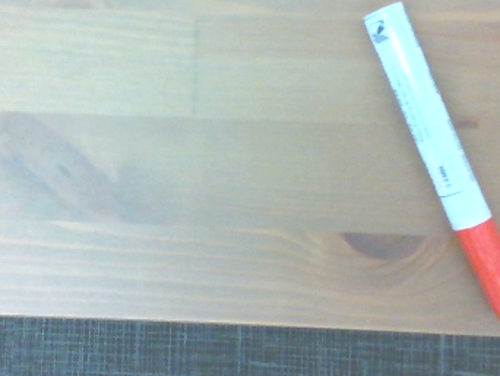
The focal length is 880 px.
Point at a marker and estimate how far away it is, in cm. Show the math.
Pixel: (445, 155)
Edges: (426, 172), (465, 155)
Size in the image = sqrt((465 - 426)^2 + (172 - 155)^2) = 43 px
True size: about 1.6 cm
Depth = focal length * true size / size in the image = 880 * 1.6 / 43 = 32.7 cm
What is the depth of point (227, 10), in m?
0.369
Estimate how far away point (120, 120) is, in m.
0.368
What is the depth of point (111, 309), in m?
0.364
